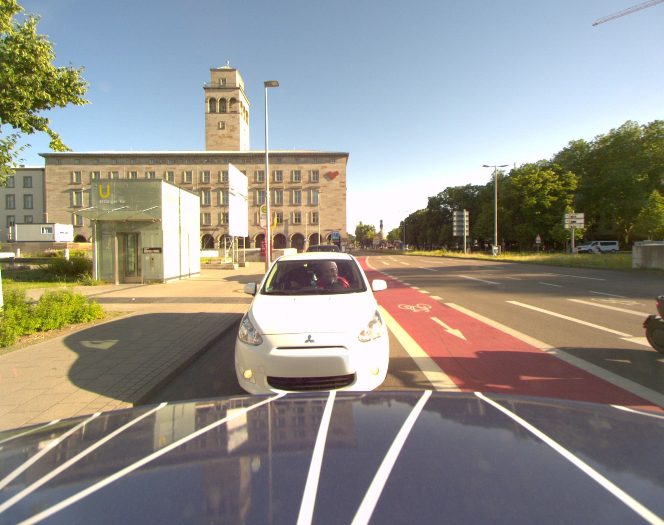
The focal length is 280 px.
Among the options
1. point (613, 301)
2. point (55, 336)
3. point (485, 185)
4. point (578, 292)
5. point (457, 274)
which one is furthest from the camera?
point (485, 185)

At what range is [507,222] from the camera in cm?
5232

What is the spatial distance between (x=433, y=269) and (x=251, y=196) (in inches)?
1790

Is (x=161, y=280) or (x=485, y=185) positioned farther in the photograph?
(x=485, y=185)

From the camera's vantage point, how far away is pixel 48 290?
10.6 meters

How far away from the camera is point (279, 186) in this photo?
54943 mm

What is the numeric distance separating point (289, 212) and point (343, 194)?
11.4 metres

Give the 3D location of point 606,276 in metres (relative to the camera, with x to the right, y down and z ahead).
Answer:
(11.65, 0.58, 11.91)

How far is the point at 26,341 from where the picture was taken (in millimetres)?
4734

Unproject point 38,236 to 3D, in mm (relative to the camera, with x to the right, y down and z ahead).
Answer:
(-46048, -4140, 44442)

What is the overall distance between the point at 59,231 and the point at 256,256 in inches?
1563

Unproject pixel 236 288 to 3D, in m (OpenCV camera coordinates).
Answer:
(-3.69, 0.97, 11.01)

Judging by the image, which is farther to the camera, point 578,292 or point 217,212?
point 217,212

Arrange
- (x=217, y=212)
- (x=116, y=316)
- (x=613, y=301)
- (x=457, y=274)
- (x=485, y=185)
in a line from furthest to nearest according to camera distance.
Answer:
(x=485, y=185) > (x=217, y=212) > (x=457, y=274) > (x=613, y=301) > (x=116, y=316)

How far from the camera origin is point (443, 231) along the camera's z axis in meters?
73.0

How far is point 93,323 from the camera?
230 inches

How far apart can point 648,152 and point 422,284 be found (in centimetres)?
7017

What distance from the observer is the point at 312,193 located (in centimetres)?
5533

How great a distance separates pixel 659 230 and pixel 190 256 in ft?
129

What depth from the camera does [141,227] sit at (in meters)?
11.3

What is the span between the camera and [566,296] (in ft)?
27.1

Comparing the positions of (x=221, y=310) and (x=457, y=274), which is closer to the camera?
(x=221, y=310)

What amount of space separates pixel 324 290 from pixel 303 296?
416 mm
